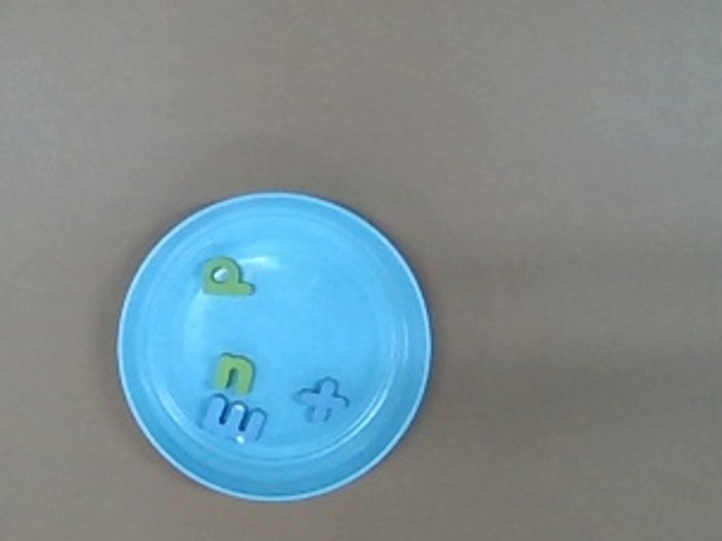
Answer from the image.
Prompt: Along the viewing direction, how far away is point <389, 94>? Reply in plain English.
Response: Approximately 24.0 inches.

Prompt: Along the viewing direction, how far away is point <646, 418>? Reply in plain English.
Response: Approximately 25.6 inches.

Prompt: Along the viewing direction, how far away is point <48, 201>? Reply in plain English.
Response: Approximately 23.1 inches.

